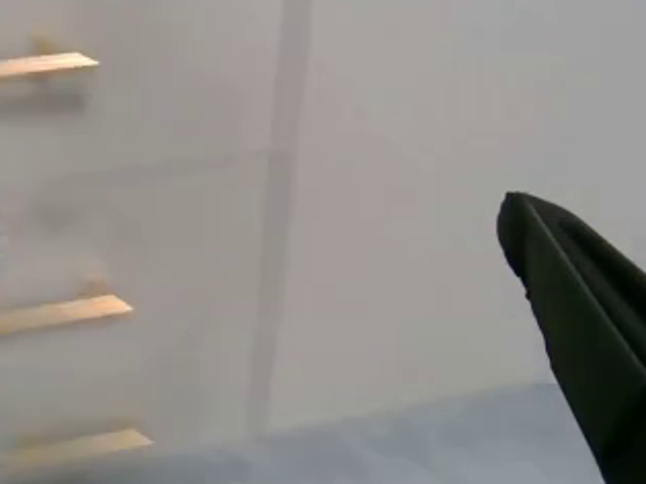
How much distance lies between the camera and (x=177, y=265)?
55.7cm

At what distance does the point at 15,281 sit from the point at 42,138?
144 millimetres

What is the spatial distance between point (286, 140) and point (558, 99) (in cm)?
23.0

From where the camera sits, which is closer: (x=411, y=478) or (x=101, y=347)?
(x=101, y=347)

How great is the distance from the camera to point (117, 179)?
1.530ft

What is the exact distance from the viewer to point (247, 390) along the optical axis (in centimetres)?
74.7

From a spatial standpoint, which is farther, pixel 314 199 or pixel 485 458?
pixel 485 458

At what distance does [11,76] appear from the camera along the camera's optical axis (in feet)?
1.234

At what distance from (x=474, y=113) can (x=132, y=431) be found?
0.478 metres

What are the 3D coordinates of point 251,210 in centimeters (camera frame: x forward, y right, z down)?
(53.9, -5.8, -2.5)

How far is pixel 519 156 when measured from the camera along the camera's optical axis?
614mm

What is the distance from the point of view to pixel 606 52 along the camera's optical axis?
55.5 centimetres

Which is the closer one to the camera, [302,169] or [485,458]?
[302,169]

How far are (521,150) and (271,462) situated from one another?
0.536 meters

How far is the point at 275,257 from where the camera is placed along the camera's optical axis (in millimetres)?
594

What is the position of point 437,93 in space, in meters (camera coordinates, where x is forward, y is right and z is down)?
(0.521, 0.083, -0.111)

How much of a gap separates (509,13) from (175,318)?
1.200ft

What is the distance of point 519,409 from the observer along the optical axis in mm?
1026

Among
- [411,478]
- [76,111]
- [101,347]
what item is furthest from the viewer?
[411,478]

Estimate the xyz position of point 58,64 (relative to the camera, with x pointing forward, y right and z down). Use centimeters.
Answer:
(38.1, -15.7, -10.6)

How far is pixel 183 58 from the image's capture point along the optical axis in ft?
1.362

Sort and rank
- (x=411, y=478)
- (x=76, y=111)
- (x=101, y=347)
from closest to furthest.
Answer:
(x=76, y=111), (x=101, y=347), (x=411, y=478)

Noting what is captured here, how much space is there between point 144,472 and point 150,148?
1.853 feet
